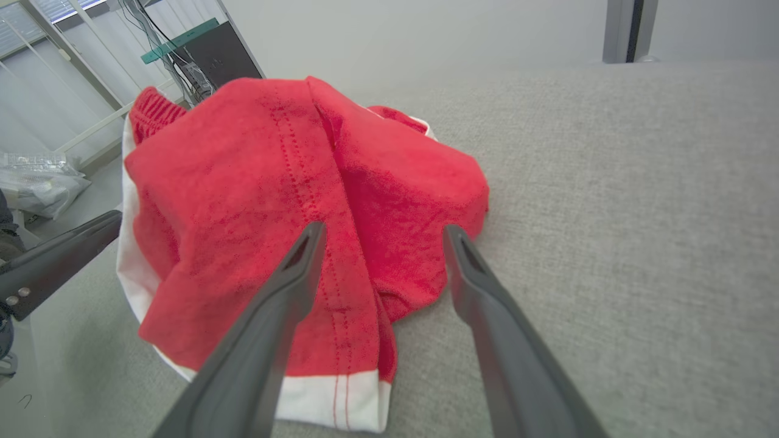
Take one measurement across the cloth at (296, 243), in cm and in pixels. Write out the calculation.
True span ~ 13.8 cm
Endpoints: (125, 161), (424, 305)
Apparent span = sqrt((424 - 125)**2 + (305 - 161)**2) = 332 px
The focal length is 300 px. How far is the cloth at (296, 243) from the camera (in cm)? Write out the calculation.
Depth = focal length * true span / apparent span = 300 * 13.8 / 332 = 12.5 cm
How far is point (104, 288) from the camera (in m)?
0.253
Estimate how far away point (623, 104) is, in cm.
20.0
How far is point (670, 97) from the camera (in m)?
0.192
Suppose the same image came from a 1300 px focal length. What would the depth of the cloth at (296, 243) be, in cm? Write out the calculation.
Depth = focal length * true span / apparent span = 1300 * 13.8 / 332 = 54.0 cm
